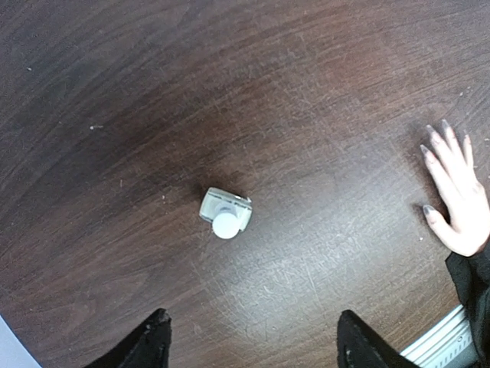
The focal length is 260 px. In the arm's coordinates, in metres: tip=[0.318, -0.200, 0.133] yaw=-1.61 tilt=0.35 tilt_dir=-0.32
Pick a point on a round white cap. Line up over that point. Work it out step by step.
Round white cap: at (225, 222)
Where the gripper would land: (239, 240)
Gap right in the image ≈ -0.011 m
Gap up in the image ≈ 0.030 m
Image right, in the arm's axes = (cos(yaw), sin(yaw)) = (cos(-1.61), sin(-1.61)) = (-0.039, -0.999)
Image up, in the arm's axes = (-sin(yaw), cos(yaw)) = (0.999, -0.039)
Move = gap right × image right + gap up × image up = -0.011 × (-0.039, -0.999) + 0.030 × (0.999, -0.039) = (0.030, 0.010) m
Target = tip + move = (0.318, -0.200) + (0.030, 0.010) = (0.348, -0.190) m
Distance to move = √(0.030² + 0.010²) = 0.032 m
Lined up already (within 0.02 m)? 0.032 ≥ 0.02, so no
